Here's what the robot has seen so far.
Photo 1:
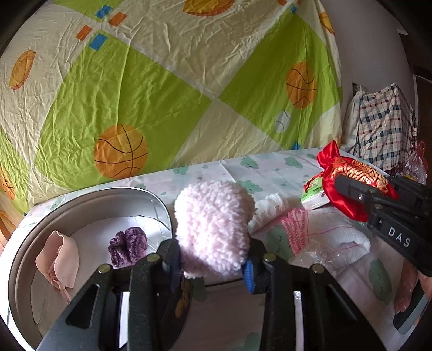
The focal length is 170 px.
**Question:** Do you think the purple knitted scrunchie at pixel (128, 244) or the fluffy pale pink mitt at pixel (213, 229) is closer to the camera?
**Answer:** The fluffy pale pink mitt

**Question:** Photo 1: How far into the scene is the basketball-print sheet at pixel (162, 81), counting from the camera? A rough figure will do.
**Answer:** 298 millimeters

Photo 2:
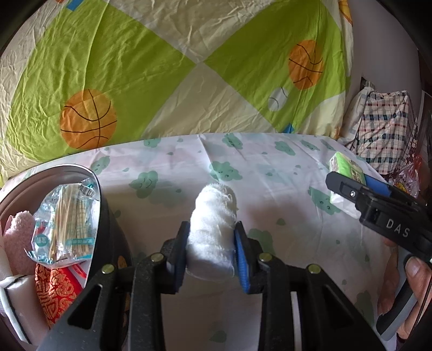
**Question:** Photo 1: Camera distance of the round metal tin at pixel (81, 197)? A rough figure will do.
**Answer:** 222 millimeters

